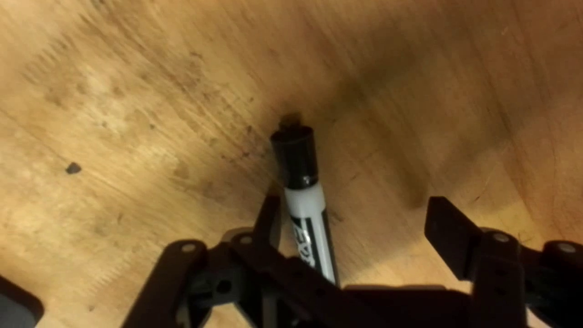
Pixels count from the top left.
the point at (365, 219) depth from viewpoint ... 16.9 cm
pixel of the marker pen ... (306, 201)
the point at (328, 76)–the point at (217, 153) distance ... 5.8 cm
